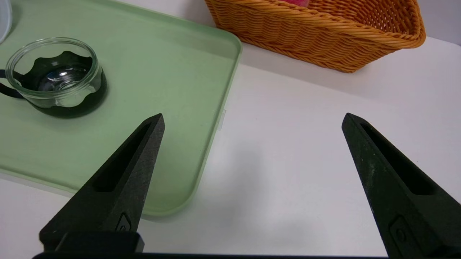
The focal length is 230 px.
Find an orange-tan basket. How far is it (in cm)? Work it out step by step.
Position in the image: (336, 34)
Endpoints: (237, 36), (425, 36)
Size in pixels = 425 - 237 = 188 px
Physical size ≈ 23.3 cm
Depth = focal length × physical size / size in pixels = 230 × 23.3 / 188 = 28.5 cm
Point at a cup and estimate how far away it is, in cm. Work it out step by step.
Position in the image: (53, 73)
Endpoints: (53, 37), (53, 115)
Size in pixels = 115 - 37 = 78 px
Physical size ≈ 8.0 cm
Depth = focal length × physical size / size in pixels = 230 × 8.0 / 78 = 23.6 cm
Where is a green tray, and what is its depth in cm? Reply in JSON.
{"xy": [168, 57], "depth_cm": 31.7}
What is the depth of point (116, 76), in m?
0.29
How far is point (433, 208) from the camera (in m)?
0.07
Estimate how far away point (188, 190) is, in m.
0.23
